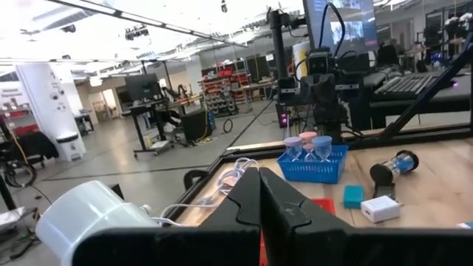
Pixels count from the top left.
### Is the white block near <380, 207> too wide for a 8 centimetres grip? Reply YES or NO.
NO.

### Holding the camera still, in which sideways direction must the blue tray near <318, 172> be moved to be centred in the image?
left

